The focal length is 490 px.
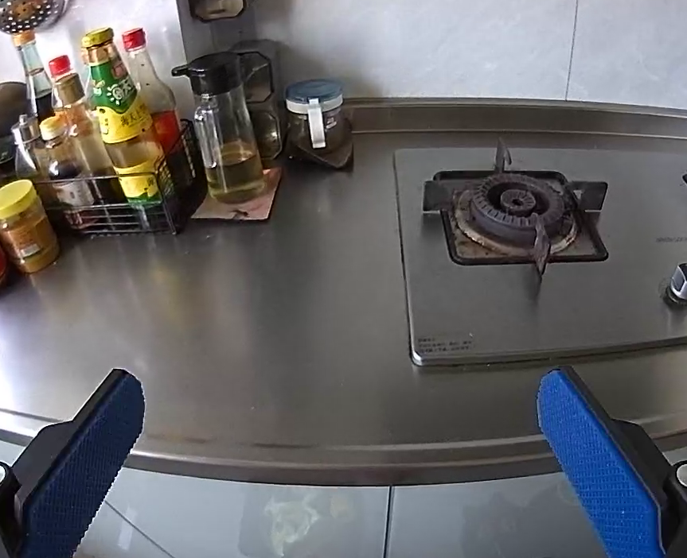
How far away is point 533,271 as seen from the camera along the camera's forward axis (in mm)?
504

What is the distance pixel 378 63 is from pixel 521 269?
0.42 meters

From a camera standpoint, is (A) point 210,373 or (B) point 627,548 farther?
(A) point 210,373

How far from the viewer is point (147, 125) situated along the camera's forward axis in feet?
1.73

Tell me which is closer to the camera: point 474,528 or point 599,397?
point 599,397

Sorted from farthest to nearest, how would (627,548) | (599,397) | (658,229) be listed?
(658,229)
(599,397)
(627,548)

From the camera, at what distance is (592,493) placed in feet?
0.27

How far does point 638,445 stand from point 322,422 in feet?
1.12

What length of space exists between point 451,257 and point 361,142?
319 millimetres

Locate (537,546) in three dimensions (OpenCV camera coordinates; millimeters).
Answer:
(301, 424, 641)

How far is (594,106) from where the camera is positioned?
737 mm

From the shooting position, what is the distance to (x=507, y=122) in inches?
30.01

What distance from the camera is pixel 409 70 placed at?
0.73 m

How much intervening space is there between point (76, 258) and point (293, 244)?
0.966 feet

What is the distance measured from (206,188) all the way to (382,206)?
0.828 feet

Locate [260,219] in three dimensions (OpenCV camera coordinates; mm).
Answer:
(-104, -74, 610)

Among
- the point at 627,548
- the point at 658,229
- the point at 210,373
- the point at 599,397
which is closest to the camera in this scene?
the point at 627,548

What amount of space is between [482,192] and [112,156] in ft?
1.49

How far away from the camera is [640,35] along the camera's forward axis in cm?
65.2

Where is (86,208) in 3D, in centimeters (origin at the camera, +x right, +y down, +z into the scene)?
(-34.2, -8.8, 58.3)

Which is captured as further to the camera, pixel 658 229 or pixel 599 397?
pixel 658 229

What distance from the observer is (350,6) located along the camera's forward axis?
0.66 metres

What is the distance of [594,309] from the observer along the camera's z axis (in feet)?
1.50
